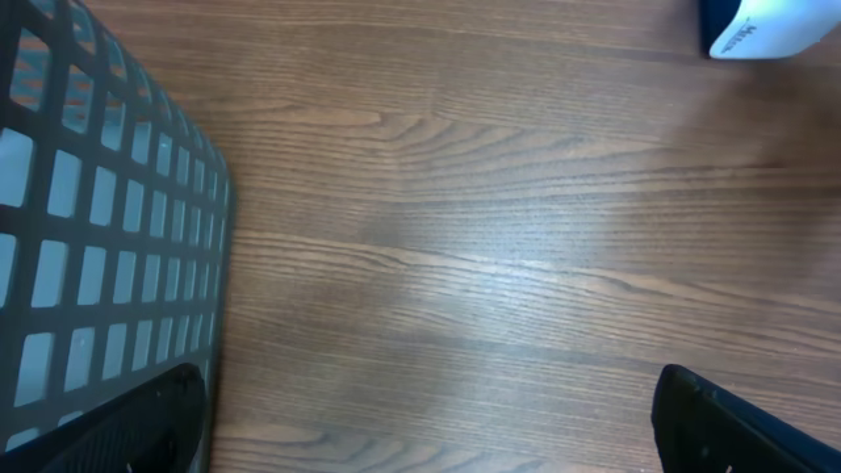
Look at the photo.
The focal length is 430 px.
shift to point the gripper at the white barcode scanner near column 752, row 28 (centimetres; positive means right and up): 27.6, 7.4
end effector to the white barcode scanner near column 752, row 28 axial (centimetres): 32.5
